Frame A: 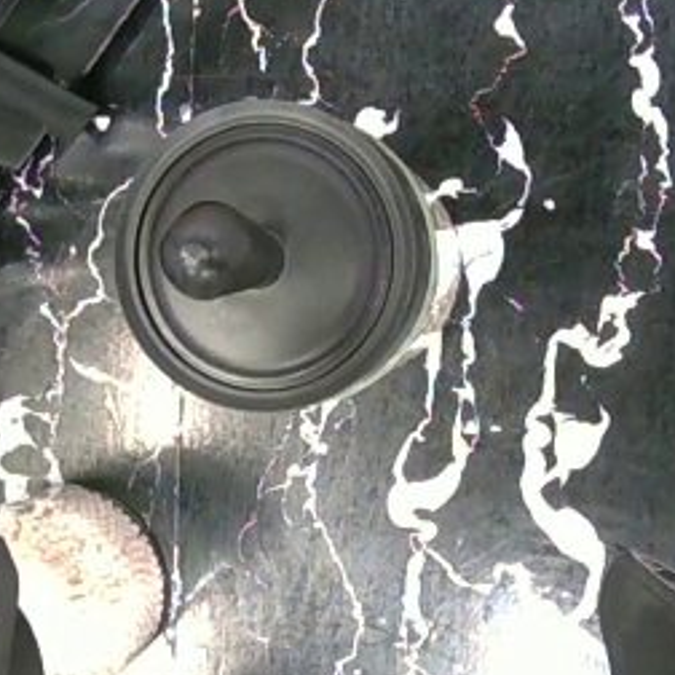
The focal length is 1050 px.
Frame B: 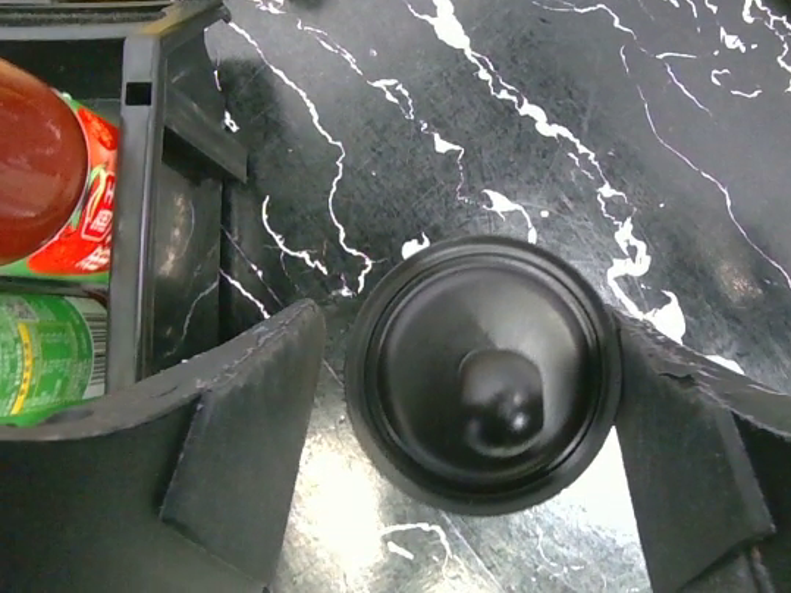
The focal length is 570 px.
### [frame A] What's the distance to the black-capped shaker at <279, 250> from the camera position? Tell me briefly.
19.9 centimetres or so.

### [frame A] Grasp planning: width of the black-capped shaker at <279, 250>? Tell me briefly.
My estimate is 6.2 centimetres.

